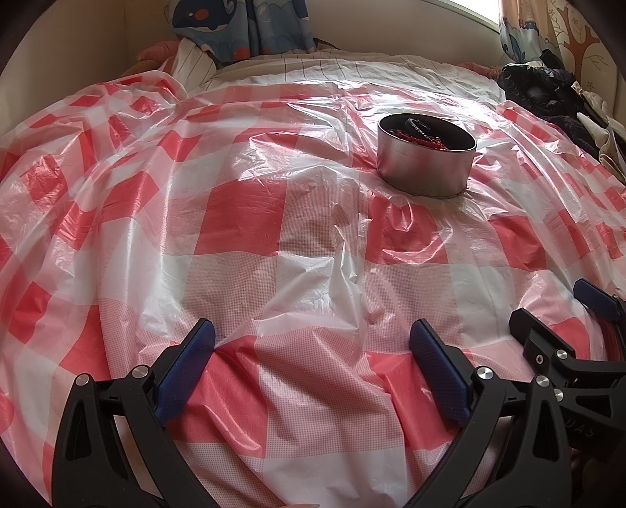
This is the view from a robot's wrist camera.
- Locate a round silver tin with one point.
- [426, 164]
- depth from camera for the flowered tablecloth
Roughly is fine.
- no flowered tablecloth in view
